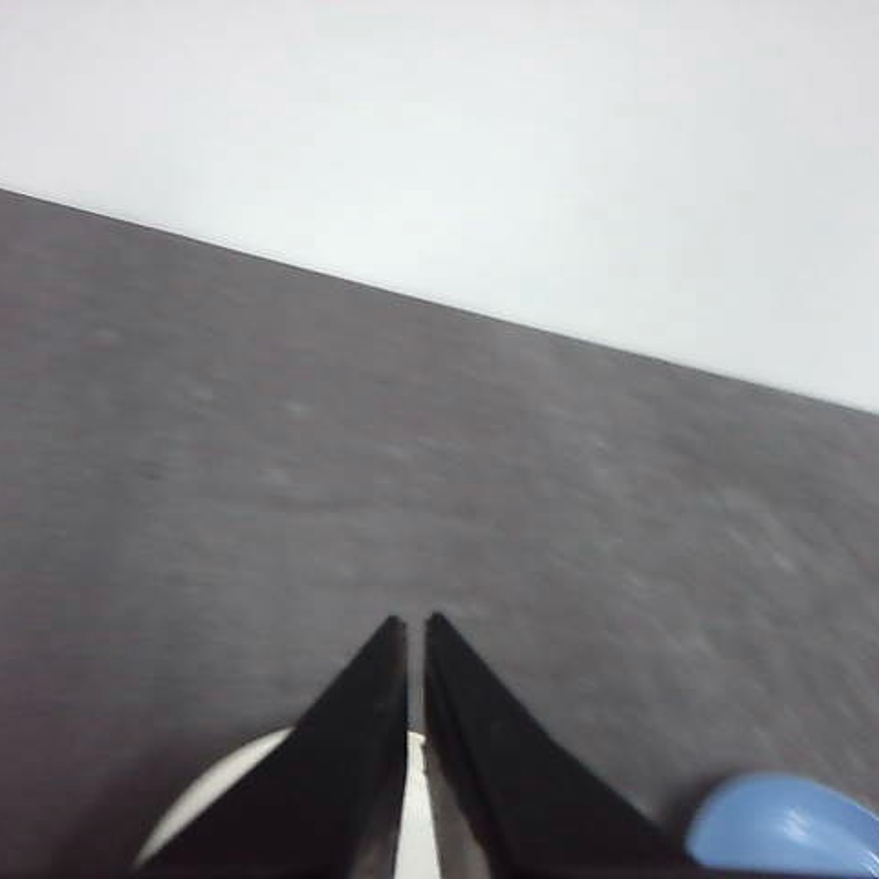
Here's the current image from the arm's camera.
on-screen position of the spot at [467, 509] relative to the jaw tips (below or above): above
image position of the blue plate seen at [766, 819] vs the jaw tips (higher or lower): lower
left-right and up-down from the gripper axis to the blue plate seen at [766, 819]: 0.190 m right, 0.284 m down
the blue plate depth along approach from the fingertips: 0.252 m
